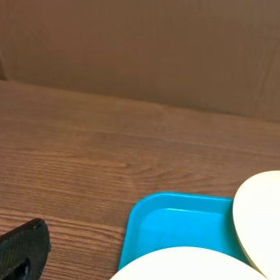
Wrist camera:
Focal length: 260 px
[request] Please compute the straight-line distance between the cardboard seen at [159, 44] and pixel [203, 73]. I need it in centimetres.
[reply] approximately 11.3 centimetres
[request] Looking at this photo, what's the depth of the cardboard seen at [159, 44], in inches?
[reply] approximately 21.7 inches
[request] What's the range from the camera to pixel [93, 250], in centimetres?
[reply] approximately 27.6 centimetres
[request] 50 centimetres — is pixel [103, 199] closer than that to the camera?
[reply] yes
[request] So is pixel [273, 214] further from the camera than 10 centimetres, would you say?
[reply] yes
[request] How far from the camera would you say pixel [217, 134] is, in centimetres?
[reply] approximately 50.4 centimetres
